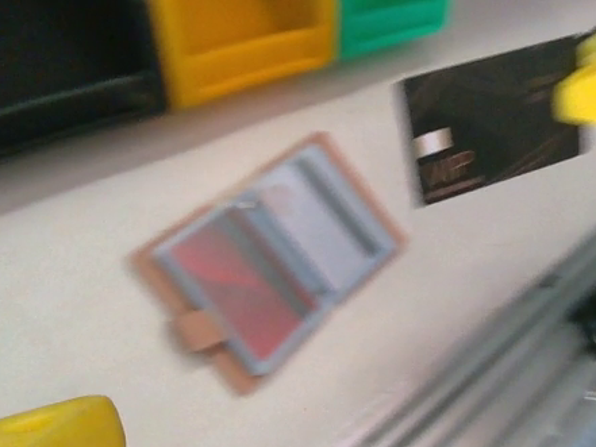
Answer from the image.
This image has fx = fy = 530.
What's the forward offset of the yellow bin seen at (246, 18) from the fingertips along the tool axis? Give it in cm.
34 cm

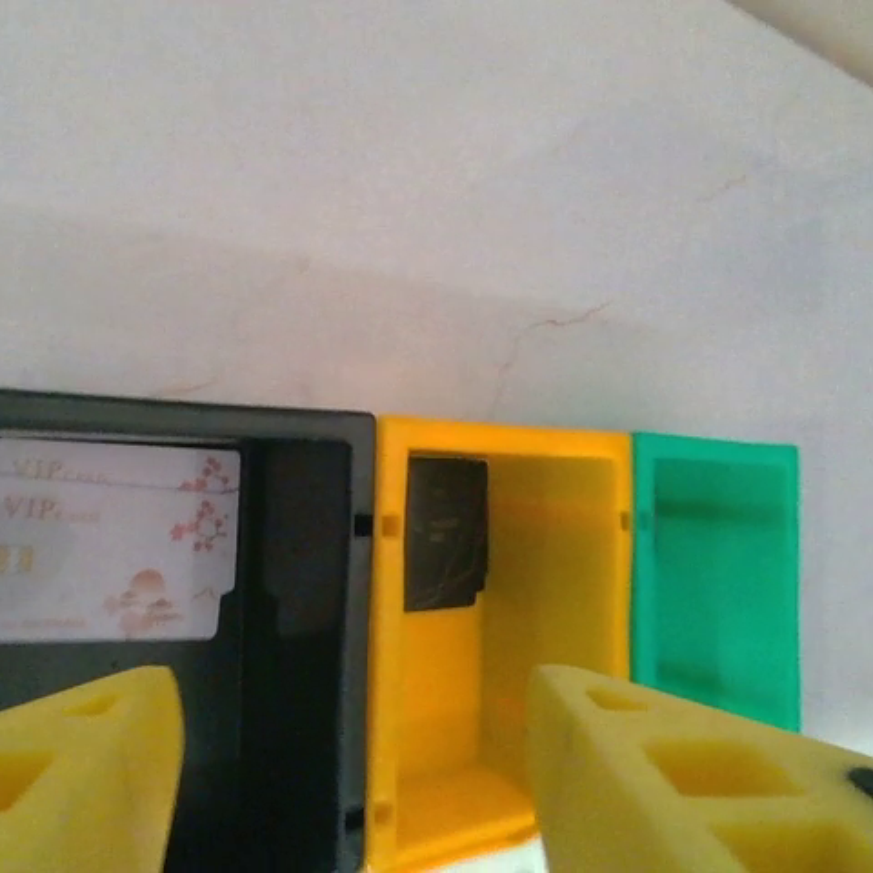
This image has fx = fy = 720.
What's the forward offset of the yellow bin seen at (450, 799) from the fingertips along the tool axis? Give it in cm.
13 cm

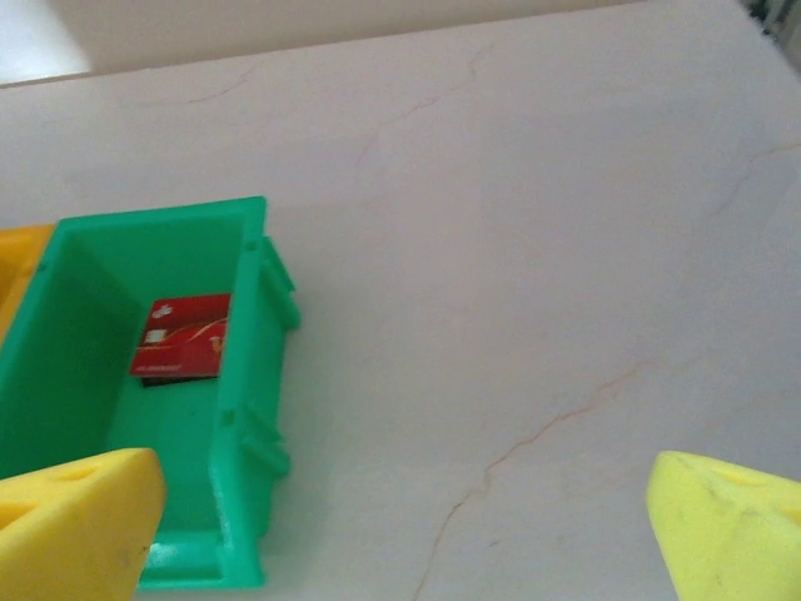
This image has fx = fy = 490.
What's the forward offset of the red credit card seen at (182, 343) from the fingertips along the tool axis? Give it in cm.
18 cm

